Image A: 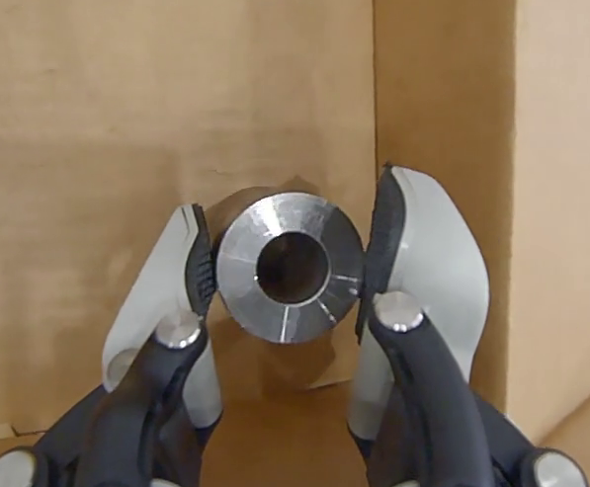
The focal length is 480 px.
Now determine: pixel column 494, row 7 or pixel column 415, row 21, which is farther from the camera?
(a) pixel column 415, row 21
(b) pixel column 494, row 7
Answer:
(a) pixel column 415, row 21
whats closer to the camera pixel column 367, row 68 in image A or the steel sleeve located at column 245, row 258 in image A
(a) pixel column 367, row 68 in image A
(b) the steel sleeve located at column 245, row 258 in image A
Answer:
(b) the steel sleeve located at column 245, row 258 in image A
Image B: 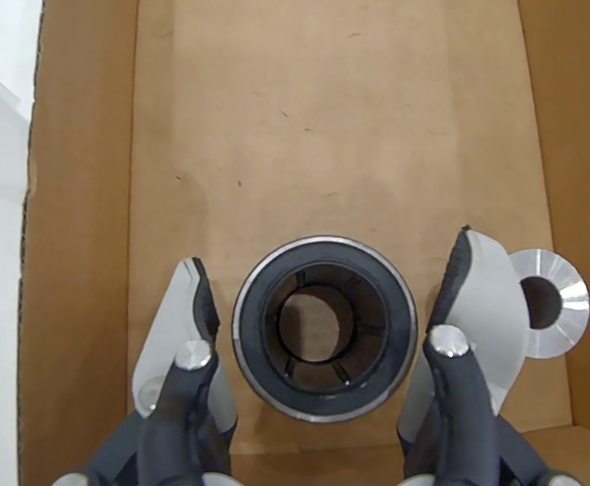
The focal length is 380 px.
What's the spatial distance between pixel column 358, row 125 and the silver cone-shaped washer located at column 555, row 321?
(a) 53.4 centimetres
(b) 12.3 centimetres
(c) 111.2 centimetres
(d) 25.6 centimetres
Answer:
(b) 12.3 centimetres
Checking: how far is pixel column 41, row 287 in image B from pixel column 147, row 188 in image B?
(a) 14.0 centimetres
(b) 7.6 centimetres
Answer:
(b) 7.6 centimetres
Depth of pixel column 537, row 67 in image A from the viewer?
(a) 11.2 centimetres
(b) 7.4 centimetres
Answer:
(a) 11.2 centimetres
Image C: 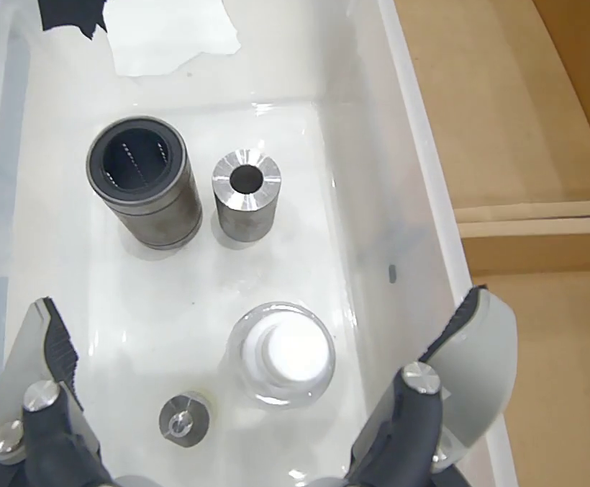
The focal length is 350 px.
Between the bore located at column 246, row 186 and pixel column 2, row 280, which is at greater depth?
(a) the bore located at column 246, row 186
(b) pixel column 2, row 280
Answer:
(a) the bore located at column 246, row 186
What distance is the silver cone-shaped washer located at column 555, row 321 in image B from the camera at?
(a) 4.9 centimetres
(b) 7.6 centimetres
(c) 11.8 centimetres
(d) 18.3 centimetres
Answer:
(c) 11.8 centimetres
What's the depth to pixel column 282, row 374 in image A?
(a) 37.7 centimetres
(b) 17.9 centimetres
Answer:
(b) 17.9 centimetres
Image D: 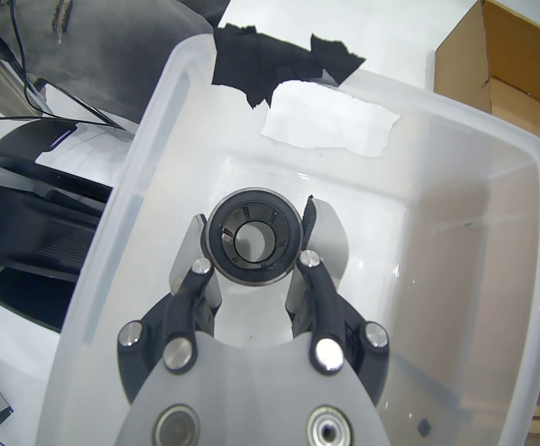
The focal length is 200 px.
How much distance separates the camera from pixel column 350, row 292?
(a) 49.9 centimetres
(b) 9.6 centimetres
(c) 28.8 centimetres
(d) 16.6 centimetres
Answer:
(d) 16.6 centimetres
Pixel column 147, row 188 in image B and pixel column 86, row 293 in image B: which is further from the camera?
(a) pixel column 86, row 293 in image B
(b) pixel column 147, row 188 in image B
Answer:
(b) pixel column 147, row 188 in image B
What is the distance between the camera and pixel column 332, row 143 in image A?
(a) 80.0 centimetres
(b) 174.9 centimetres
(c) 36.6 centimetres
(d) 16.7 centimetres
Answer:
(d) 16.7 centimetres
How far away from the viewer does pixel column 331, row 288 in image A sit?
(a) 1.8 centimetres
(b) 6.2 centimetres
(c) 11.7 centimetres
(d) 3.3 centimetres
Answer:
(c) 11.7 centimetres
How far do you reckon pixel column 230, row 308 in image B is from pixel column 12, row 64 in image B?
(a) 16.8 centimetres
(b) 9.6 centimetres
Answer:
(a) 16.8 centimetres
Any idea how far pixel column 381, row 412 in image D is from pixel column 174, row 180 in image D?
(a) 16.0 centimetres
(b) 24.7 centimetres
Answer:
(b) 24.7 centimetres
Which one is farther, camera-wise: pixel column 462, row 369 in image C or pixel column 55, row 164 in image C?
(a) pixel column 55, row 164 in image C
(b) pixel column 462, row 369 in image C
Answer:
(a) pixel column 55, row 164 in image C
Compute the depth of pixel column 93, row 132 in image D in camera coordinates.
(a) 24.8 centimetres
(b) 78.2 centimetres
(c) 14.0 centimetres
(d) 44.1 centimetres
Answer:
(d) 44.1 centimetres
